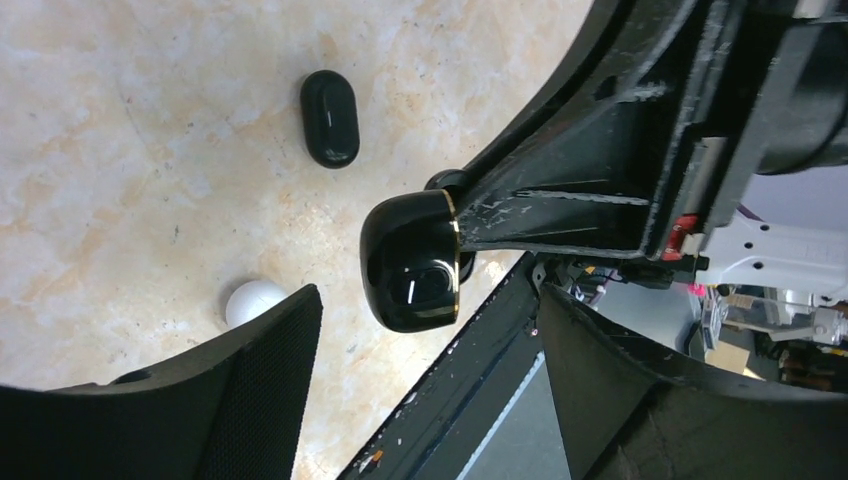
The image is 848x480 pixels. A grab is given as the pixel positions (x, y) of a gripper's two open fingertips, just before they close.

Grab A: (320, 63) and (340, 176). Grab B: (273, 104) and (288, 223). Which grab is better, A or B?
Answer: A

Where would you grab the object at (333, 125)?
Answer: [[286, 121], [360, 122]]

